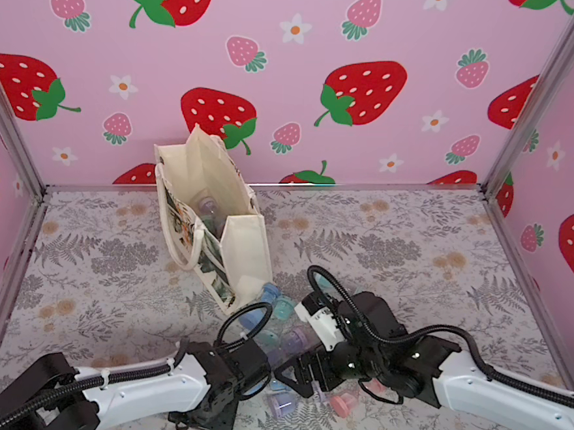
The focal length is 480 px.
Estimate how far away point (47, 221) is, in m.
1.18
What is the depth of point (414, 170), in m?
1.25
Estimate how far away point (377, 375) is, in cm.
68.0
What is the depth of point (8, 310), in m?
1.03
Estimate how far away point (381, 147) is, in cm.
118.7
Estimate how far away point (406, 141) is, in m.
1.18
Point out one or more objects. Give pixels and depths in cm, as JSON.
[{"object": "lilac hourglass", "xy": [282, 404], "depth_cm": 84.7}]
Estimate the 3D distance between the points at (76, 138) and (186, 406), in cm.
77.7
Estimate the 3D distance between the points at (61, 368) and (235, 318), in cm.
38.7
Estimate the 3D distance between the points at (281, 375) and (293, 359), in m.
0.06
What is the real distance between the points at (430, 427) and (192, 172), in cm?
68.0
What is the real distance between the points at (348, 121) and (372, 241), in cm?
29.1
